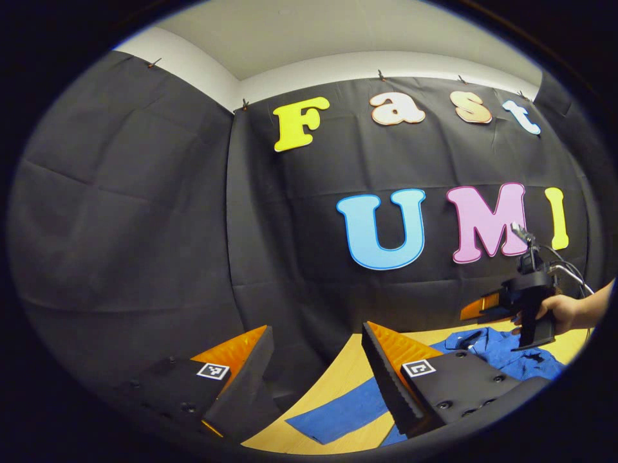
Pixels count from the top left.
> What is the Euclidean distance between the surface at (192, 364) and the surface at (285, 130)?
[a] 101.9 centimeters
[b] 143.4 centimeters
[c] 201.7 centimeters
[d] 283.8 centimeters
a
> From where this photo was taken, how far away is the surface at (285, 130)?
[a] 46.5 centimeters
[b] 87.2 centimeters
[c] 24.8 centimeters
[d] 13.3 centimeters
b
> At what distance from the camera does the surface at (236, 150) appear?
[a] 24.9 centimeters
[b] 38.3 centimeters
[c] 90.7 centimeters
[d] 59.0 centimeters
c
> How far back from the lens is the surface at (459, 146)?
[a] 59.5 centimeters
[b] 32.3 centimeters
a
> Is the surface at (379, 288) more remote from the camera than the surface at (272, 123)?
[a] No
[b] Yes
a
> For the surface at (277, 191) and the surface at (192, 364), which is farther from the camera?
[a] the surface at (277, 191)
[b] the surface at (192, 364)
a
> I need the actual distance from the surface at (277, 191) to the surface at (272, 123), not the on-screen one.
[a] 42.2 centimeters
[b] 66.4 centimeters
a
